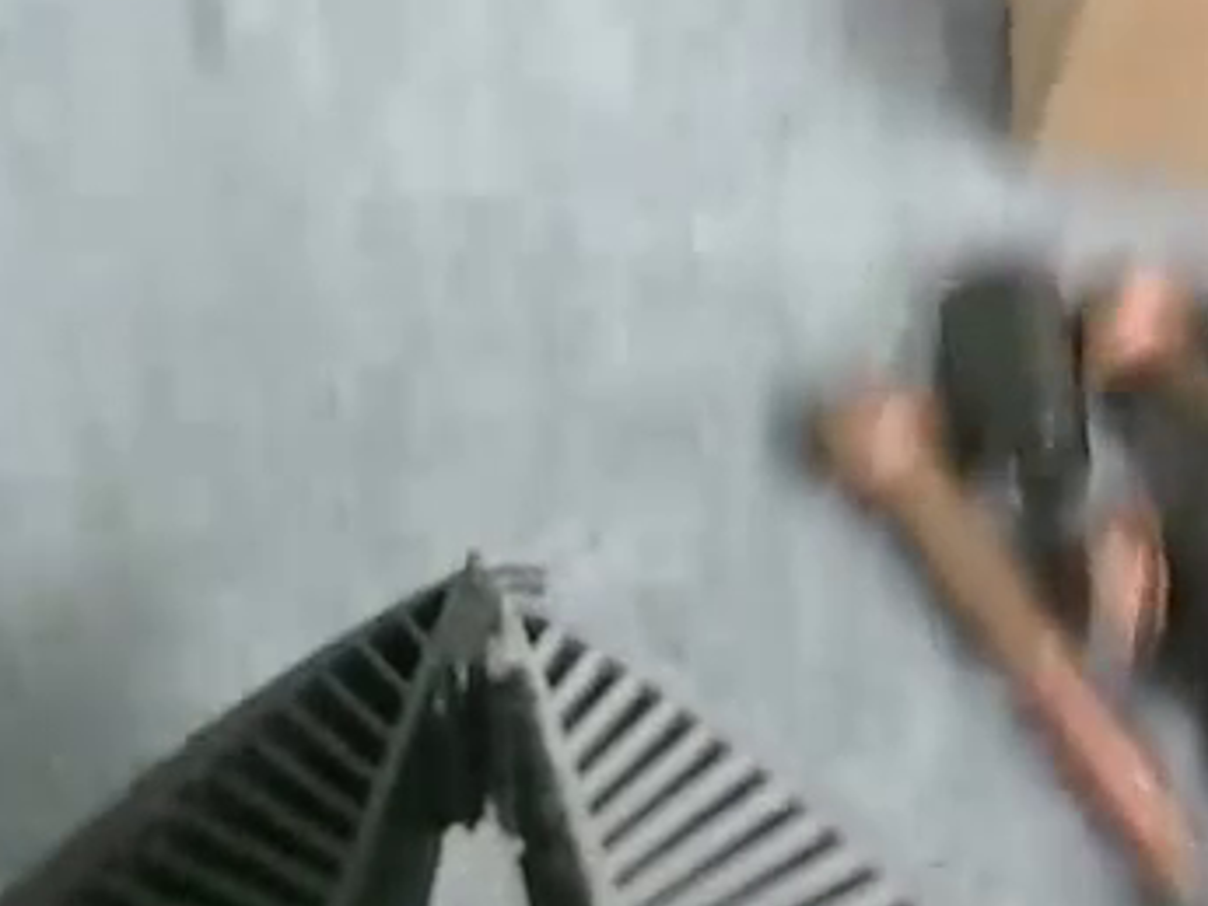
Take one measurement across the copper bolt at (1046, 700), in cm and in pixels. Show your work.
Physical size ≈ 7.2 cm
Opposite edges: (855, 396), (1166, 891)
Apparent size = sqrt((1166 - 855)^2 + (891 - 396)^2) = 585 px
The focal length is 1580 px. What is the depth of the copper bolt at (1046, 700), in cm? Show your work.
Distance from the camera = focal length * physical size / apparent size = 1580 * 7.2 / 585 = 19.4 cm
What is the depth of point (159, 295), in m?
0.238
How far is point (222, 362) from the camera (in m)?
0.231
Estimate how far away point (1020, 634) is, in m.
0.203
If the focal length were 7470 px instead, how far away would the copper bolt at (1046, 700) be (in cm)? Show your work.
Distance from the camera = focal length * physical size / apparent size = 7470 * 7.2 / 585 = 91.9 cm
